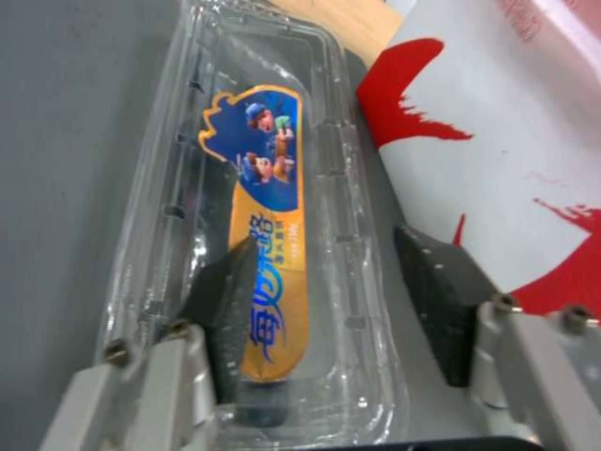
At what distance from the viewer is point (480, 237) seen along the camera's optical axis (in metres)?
0.241

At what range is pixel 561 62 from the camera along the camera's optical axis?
0.198m

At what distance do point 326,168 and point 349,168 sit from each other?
0.026 metres

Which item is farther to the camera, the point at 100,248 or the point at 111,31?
the point at 111,31

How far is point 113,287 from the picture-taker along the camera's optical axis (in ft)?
0.450

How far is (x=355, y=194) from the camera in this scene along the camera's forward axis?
0.884 ft

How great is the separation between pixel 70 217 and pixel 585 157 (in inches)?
11.36

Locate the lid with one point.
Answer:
[263,206]

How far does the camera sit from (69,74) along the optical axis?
16.7cm

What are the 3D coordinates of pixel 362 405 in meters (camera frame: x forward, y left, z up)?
(0.187, -0.038, -0.080)

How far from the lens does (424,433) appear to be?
0.668ft

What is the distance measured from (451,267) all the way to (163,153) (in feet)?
0.526

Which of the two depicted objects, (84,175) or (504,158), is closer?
(84,175)

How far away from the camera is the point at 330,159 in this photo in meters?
0.276

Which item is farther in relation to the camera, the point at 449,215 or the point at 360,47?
the point at 360,47

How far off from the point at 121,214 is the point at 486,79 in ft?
0.852

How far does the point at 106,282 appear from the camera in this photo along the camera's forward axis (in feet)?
0.445

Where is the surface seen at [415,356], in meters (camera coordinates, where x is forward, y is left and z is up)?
(0.230, -0.086, -0.071)
